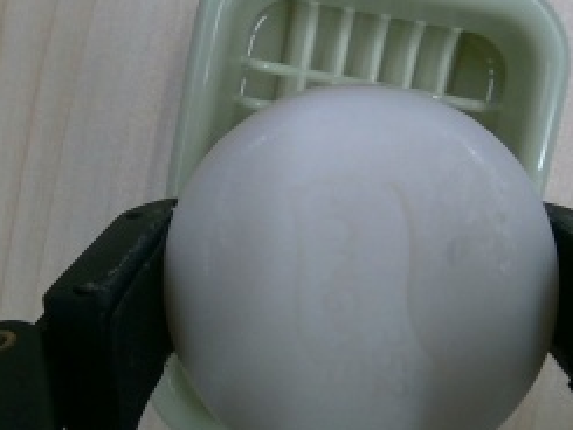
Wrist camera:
Measured point to point, the pale green slatted soap dish at 499,26 and the round white soap bar at 361,276 are 7.5 cm apart.
Measured point to point, the spot at 113,293 and the spot at 366,195 are 3.7 cm apart.
Judging by eye, the spot at 319,258 is 7.2 cm from the camera.
The photo places the round white soap bar at 361,276 at a depth of 7.2 cm.
From the viewpoint of this photo, the pale green slatted soap dish at 499,26 is 11.2 cm away.
The camera's distance to the spot at 174,101 is greater than its distance to the spot at 113,293 by 8.0 cm.
